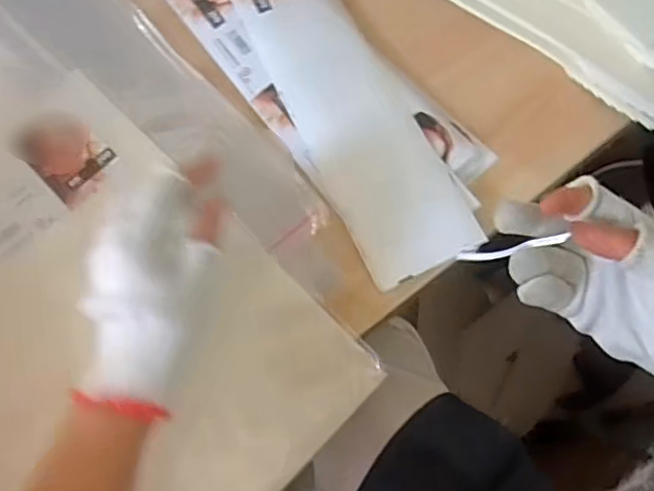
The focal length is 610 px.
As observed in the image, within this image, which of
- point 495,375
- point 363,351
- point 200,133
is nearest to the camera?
point 363,351

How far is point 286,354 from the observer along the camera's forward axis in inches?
18.39

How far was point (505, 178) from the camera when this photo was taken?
1.658 ft

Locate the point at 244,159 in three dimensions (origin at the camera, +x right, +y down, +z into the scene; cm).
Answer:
(-6.7, -7.1, 50.0)

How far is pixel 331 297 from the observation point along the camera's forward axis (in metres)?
0.47

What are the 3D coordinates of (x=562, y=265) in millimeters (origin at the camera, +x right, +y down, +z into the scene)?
(143, 12, 364)

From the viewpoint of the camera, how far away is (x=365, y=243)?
479mm

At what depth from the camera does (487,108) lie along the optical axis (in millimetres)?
521

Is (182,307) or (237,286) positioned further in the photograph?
(237,286)

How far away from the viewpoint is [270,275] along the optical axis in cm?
47.4

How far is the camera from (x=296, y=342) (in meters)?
0.47

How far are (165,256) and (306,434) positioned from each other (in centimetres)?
19.3

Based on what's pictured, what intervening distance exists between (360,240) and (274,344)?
10.5cm

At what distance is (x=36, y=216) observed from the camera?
1.599 ft

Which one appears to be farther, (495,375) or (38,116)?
(495,375)

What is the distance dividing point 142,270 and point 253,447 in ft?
0.60

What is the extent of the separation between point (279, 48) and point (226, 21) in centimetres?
5.7

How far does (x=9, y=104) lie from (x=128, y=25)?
0.12 metres

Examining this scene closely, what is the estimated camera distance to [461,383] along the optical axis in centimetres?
113.1

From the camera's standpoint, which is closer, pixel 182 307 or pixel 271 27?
pixel 182 307

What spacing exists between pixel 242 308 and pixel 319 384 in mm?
83

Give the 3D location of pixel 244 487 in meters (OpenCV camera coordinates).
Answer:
(-0.059, 0.176, 0.450)

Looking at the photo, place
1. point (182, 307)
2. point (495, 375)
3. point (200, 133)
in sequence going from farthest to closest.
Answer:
1. point (495, 375)
2. point (200, 133)
3. point (182, 307)
